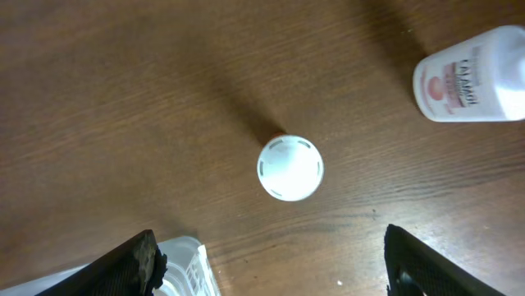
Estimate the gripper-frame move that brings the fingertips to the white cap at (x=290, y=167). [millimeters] 16 to the right, then 4 up, then 49 forward
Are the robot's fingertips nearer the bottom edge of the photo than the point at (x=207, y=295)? no
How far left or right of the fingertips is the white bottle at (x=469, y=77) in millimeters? 149 to the right
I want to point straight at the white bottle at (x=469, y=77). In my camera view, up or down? up
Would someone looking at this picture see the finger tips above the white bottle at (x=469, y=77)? no
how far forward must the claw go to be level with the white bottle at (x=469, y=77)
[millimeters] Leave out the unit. 121
